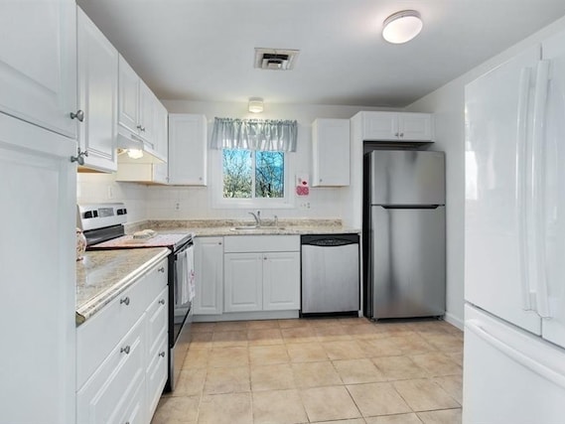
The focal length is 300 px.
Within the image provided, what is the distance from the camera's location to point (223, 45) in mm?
2272

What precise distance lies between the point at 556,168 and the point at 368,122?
242cm

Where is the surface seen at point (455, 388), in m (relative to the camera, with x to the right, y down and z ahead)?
(1.13, 1.16, 2.00)

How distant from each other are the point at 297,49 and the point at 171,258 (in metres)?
1.86

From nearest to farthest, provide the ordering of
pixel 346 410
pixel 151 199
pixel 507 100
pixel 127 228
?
pixel 507 100 → pixel 346 410 → pixel 127 228 → pixel 151 199

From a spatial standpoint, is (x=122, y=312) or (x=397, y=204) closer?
(x=122, y=312)

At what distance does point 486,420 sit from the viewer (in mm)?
1235

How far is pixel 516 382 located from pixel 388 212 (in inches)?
81.2

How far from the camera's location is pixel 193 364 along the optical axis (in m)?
2.21

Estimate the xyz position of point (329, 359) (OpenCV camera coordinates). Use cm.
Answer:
(36, 115, 233)

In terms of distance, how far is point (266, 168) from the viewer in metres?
3.79

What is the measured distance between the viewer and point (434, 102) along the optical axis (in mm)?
3335

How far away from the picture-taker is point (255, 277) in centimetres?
307

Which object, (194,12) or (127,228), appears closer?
(194,12)

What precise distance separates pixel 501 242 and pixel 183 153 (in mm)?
2924

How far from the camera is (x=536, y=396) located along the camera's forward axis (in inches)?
39.8

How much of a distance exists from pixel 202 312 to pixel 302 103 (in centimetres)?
268

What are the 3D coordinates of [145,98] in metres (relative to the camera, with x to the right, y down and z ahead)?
(-1.09, -0.89, 2.30)

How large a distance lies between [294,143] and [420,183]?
4.86ft

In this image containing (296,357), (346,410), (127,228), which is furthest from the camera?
(127,228)

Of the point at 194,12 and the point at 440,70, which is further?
the point at 440,70

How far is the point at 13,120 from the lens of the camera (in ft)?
1.86

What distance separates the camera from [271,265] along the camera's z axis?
310 centimetres
